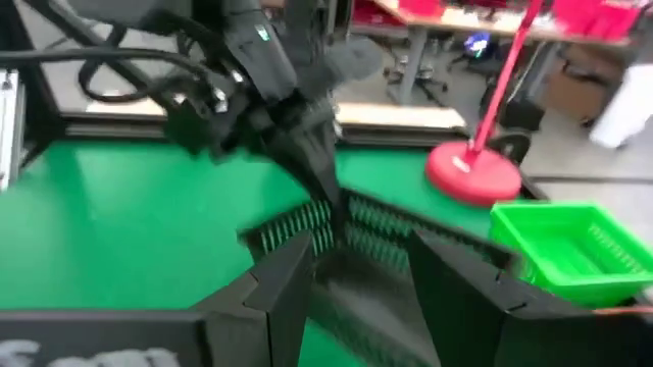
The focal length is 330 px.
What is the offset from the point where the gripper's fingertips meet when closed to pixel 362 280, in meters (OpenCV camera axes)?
(0.018, 0.059, 0.158)

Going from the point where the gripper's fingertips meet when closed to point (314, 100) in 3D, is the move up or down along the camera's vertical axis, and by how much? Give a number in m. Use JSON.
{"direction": "up", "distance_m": 0.082}

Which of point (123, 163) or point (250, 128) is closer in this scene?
point (250, 128)

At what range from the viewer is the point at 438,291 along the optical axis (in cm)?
8.4

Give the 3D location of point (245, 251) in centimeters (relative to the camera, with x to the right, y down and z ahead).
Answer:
(-9.0, 7.2, 36.2)

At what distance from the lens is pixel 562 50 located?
128.72 inches

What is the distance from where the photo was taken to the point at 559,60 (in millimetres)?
3271

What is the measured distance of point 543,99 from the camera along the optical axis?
343.0cm

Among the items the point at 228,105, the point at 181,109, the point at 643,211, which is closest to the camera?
the point at 181,109

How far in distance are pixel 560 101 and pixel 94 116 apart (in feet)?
12.917

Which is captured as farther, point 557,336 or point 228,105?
point 228,105

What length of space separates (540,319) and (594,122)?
390.5 centimetres

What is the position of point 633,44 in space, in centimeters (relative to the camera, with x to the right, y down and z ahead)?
(244.4, -113.0, 261.7)

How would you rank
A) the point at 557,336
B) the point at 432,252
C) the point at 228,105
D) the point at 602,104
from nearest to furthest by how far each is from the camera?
1. the point at 557,336
2. the point at 432,252
3. the point at 228,105
4. the point at 602,104

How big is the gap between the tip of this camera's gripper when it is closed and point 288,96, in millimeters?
154

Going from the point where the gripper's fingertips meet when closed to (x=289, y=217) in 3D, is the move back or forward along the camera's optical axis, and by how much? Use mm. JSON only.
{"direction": "forward", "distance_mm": 150}

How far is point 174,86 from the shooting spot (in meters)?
0.208

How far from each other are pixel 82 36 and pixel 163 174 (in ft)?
0.630

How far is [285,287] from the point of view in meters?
0.067

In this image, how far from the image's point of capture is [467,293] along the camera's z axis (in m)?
0.069

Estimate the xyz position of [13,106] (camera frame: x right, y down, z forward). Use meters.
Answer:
(-0.398, -0.101, 0.415)

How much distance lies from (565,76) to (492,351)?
405.9 centimetres

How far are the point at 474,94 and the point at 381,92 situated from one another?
3.319ft

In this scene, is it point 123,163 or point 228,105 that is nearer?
point 228,105

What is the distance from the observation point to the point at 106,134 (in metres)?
0.486

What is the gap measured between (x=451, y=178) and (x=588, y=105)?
3523 millimetres

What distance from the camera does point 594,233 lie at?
401 mm
